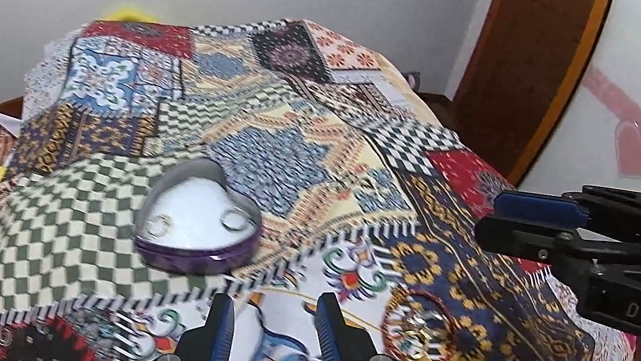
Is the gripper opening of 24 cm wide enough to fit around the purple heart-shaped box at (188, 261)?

yes

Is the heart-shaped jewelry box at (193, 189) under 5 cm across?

no

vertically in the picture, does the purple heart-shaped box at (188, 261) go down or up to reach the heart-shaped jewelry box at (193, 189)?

up

